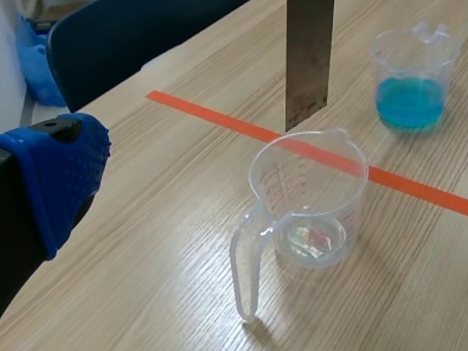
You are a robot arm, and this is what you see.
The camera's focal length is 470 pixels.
Is the cup narrow enough to fit between gripper fingers that open to 0.2 m? Answer in JSON.
Answer:
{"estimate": true}
If the cup is your reference, is the strip up or down in this image? Answer in JSON.
Answer:
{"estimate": "down"}
left or right: which way must the strip shift to be centred horizontally in the frame? Answer in JSON.
Answer:
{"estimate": "left"}
Would moving the cup left or right bring it to the horizontal centre of the image? Answer in JSON.
Answer:
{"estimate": "left"}
